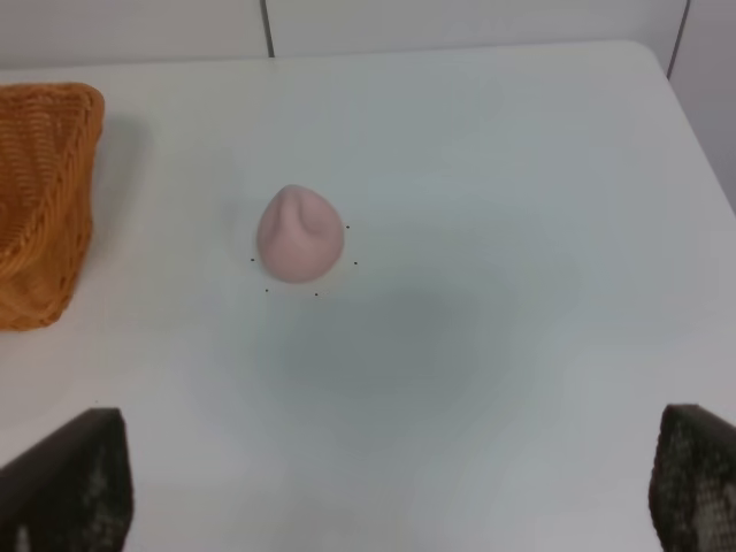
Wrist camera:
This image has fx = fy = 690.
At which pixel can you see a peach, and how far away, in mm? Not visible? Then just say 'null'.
(300,234), 473 millimetres
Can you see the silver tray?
No.
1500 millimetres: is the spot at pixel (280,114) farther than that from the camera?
No.
